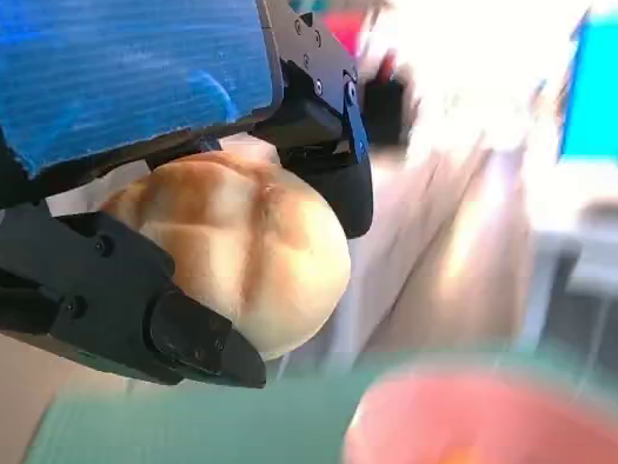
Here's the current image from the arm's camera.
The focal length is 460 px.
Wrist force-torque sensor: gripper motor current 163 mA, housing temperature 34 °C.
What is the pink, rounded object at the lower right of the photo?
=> It appears to be a pink bowl.
I'm trying to figure out if the bowl at pixel column 497, row 452 or the point at column 286, row 417 is closer to the camera. Which?
=> the bowl at pixel column 497, row 452
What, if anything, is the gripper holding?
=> The gripper is holding a bread bun.
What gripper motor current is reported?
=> The reported gripper motor current is 163 mA.
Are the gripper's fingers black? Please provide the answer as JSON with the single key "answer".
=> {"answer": "yes"}
